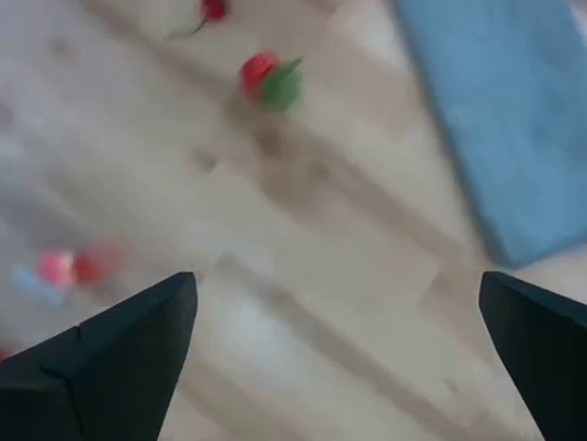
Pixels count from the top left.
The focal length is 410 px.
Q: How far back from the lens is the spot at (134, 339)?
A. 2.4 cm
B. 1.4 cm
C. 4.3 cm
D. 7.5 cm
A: D
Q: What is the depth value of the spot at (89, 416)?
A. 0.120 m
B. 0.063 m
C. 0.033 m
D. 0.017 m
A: B
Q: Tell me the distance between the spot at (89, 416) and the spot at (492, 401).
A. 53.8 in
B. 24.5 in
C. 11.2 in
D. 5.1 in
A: C
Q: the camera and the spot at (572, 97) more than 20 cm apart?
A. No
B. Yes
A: B
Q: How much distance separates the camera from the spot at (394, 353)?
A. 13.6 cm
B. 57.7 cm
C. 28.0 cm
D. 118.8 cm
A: C
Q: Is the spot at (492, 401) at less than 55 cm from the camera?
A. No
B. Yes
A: B
